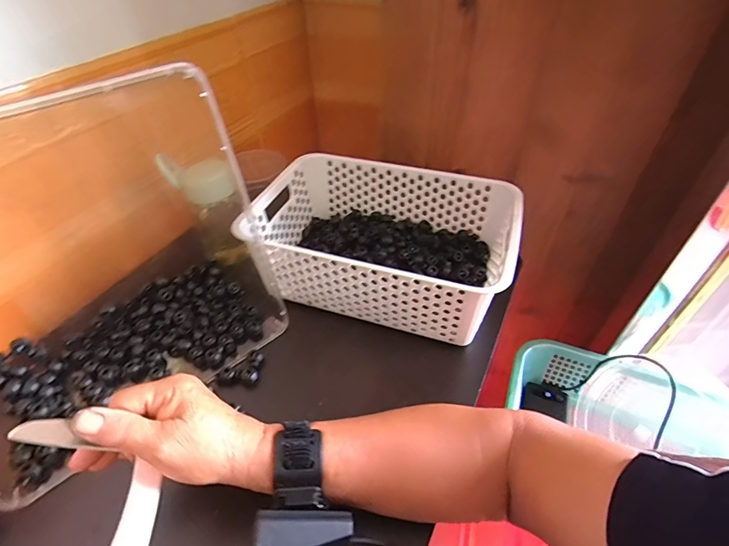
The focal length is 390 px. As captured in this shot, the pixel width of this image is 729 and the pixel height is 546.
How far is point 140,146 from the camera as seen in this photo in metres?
0.517

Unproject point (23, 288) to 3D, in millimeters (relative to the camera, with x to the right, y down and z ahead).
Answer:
(-394, 18, 451)

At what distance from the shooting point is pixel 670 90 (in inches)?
15.47

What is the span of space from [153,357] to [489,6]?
0.579m

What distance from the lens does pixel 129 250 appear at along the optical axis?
551 millimetres

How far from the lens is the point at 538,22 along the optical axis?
466mm

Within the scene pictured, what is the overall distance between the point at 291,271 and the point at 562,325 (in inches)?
25.89

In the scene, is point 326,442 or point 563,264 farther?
point 563,264

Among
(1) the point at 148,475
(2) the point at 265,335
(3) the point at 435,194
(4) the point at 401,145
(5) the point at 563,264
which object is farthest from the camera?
(5) the point at 563,264

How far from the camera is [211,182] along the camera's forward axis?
1.674 feet

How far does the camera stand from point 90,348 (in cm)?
45.8

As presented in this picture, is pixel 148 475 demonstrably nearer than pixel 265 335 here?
Yes

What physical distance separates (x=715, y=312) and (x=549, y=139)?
1.320 ft

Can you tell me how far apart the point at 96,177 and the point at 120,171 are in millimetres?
31

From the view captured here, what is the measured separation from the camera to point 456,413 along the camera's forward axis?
32.2 centimetres

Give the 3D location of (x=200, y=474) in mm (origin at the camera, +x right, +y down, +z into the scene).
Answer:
(-114, 141, 273)

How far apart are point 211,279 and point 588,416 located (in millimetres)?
635

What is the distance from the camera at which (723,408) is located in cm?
60.5

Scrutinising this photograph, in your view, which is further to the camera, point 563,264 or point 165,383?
point 563,264

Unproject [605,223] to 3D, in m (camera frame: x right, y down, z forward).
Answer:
(0.407, -0.083, 0.660)

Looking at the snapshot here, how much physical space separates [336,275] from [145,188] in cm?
31.8

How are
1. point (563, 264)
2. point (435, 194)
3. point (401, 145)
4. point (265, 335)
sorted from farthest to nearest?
1. point (563, 264)
2. point (401, 145)
3. point (435, 194)
4. point (265, 335)

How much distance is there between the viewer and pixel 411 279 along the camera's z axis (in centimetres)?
38.9
